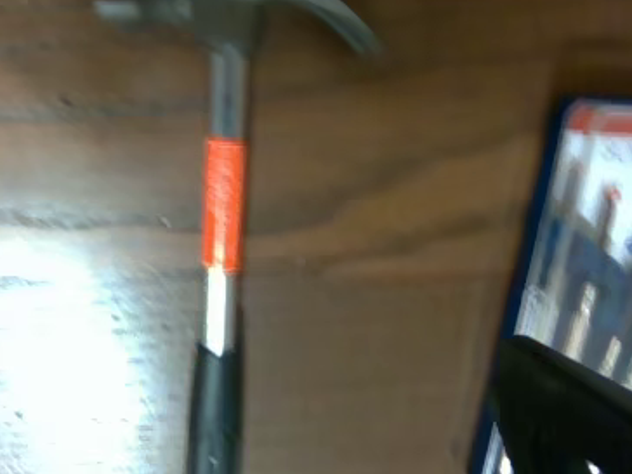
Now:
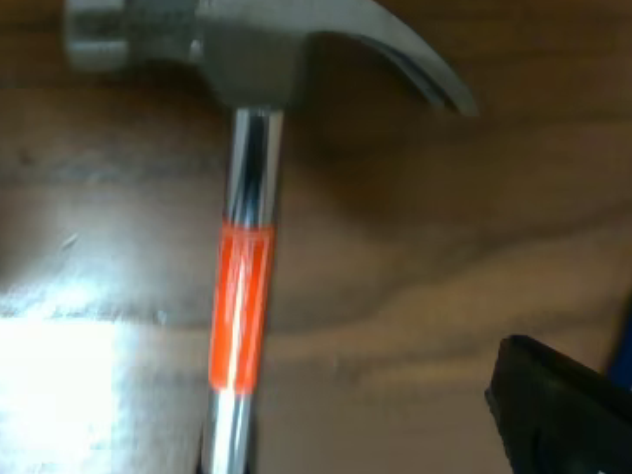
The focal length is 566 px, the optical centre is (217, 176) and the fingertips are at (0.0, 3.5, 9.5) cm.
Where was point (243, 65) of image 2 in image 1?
[217, 22]
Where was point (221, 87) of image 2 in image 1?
[203, 39]
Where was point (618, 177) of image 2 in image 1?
[506, 107]
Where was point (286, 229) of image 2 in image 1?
[256, 151]
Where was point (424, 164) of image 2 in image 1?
[355, 98]
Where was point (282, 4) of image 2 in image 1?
out of view
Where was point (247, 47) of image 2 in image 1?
[219, 9]
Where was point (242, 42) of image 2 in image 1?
[215, 6]
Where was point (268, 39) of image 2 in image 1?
[234, 3]
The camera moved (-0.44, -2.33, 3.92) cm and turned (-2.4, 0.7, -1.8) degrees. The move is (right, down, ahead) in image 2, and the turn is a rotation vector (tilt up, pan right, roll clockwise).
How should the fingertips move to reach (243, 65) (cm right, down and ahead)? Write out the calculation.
In image 1: (217, 22)
Lens distortion: small
Without the rotation = (217, 22) rotated by (2.4, -0.7, 1.8) degrees = (215, -4)
Shift in y = -4 - 65 = -69 px
Pixels from centre = -4 - 176 = -180 px
Depth = (focal length · move down - pixels from centre · move ahead) / shift = (566 · (-2.33) - (-180) · 3.92) / (-69) = (-1318.78 - (-705.6)) / (-69) = -613.18 / (-69) = 8.9 cm
Right of the camera = (x - centre x) · depth / focal length = (243 - 217) · 8.9 / 566 = 0.4 cm
Down from the camera = (y - centre y) · depth / focal length = (65 - 176) · 8.9 / 566 = -1.7 cm
Offset = (right, down, depth) - fingertips = (0.4, -1.7, 8.9) - (0.0, 3.5, 9.5) = (0.4, -5.2, -0.6) cm
Would closing now pinch that exact spot? no
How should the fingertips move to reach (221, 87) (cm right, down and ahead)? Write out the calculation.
In image 1: (203, 39)
Lens distortion: small
Without the rotation = (203, 39) rotated by (2.4, -0.7, 1.8) degrees = (201, 13)
Shift in y = 13 - 87 = -74 px
Pixels from centre = 13 - 176 = -163 px
Depth = (focal length · move down - pixels from centre · move ahead) / shift = (566 · (-2.33) - (-163) · 3.92) / (-74) = (-1318.78 - (-638.96)) / (-74) = -679.82 / (-74) = 9.2 cm
Right of the camera = (x - centre x) · depth / focal length = (221 - 217) · 9.2 / 566 = 0.1 cm
Down from the camera = (y - centre y) · depth / focal length = (87 - 176) · 9.2 / 566 = -1.4 cm
Offset = (right, down, depth) - fingertips = (0.1, -1.4, 9.2) - (0.0, 3.5, 9.5) = (0.1, -4.9, -0.3) cm
Would closing now pinch that exact spot? no
